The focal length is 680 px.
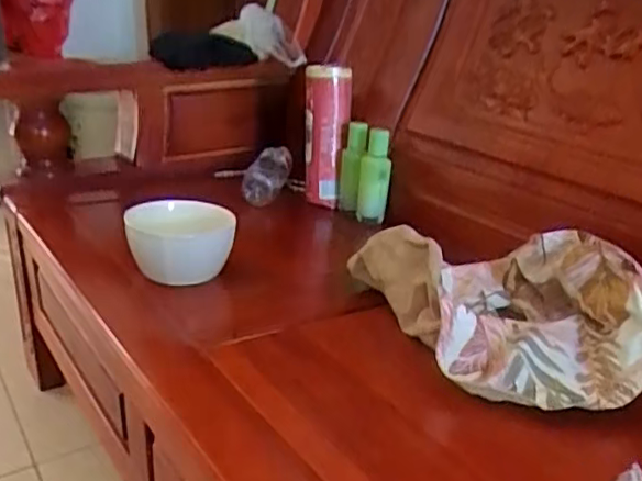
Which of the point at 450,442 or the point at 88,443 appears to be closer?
the point at 450,442

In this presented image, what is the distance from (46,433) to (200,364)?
0.753m

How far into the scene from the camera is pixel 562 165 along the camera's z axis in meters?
0.884

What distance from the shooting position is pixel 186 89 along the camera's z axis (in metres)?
1.172

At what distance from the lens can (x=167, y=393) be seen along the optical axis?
0.624 m

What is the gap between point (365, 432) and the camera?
60.2cm

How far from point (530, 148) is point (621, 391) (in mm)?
370

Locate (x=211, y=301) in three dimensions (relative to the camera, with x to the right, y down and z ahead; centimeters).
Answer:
(-13.4, 7.5, 82.6)

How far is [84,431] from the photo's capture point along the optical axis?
1196 millimetres

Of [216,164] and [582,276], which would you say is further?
[216,164]

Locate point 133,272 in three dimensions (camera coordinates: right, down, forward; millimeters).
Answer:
(-234, 40, 843)

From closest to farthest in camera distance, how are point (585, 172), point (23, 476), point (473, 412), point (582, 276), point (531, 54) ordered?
point (473, 412) → point (582, 276) → point (585, 172) → point (531, 54) → point (23, 476)

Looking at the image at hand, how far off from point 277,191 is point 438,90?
33.3cm

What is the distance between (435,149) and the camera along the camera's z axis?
1.008 m

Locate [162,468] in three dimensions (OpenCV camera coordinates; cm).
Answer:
(-16.2, 23.3, 69.0)

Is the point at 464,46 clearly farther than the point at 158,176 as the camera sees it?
No

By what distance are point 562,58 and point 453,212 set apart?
25.8 cm

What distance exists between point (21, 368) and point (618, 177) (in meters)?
1.137

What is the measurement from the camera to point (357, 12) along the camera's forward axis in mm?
1391

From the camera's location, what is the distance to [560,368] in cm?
67.6

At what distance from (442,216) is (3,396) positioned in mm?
928

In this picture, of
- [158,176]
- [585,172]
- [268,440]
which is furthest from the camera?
[158,176]

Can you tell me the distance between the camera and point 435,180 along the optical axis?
1.022 metres
